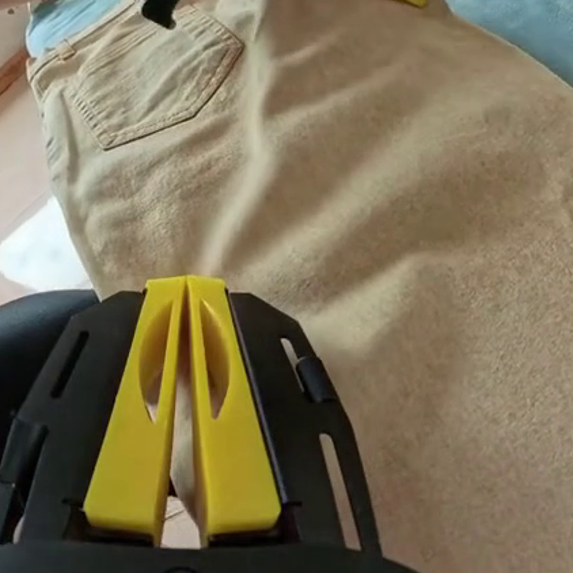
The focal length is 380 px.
the spot at <116, 169> camera distance:
25.8 cm.
the spot at <217, 64> camera distance:
28.8 cm.
the spot at <378, 166> camera distance:
21.4 cm.
the spot at <459, 341> camera distance:
16.5 cm.
the spot at <463, 260> camera distance:
18.0 cm.
the spot at <462, 523> camera distance:
13.1 cm.
Distance (the spot at <217, 64>, the spot at <378, 166>):
17.5 cm.
